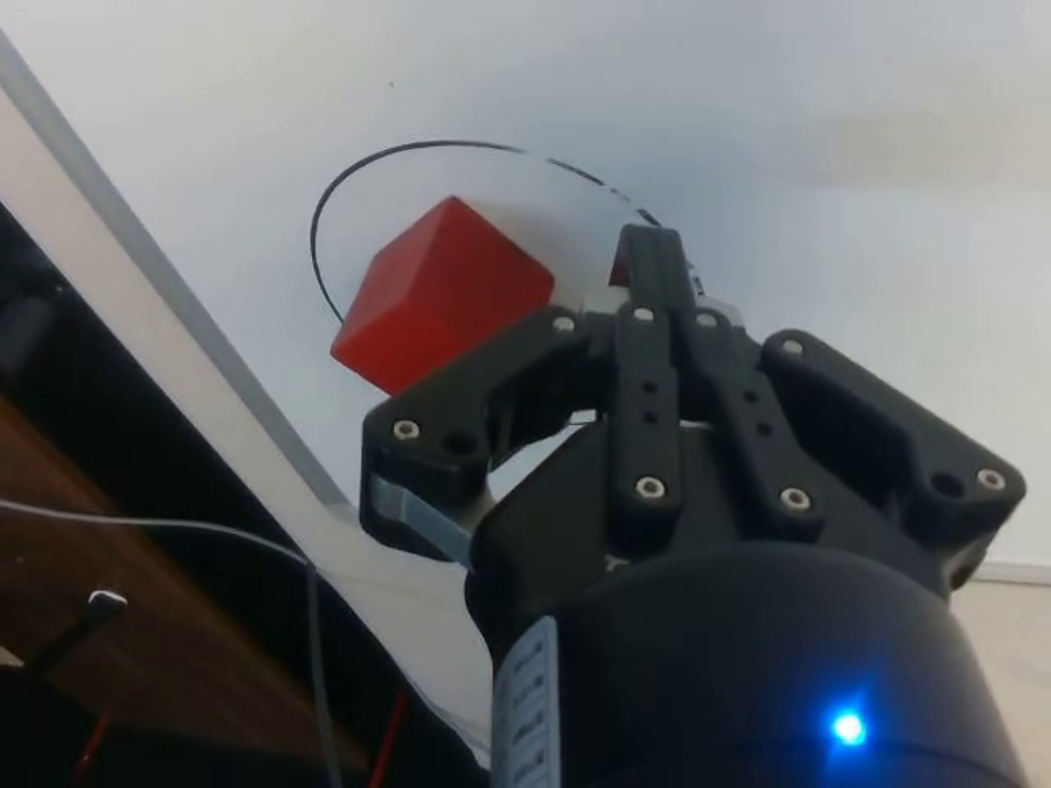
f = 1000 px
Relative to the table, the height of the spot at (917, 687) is 19 cm.
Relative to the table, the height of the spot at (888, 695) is 19 cm.
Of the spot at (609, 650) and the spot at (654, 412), the spot at (654, 412) is lower.
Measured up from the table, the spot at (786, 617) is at 18 cm.
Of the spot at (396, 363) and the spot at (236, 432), the spot at (396, 363) is higher.
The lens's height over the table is 23 cm.
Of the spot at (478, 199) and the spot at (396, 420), the spot at (478, 199) is lower.
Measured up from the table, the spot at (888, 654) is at 18 cm.
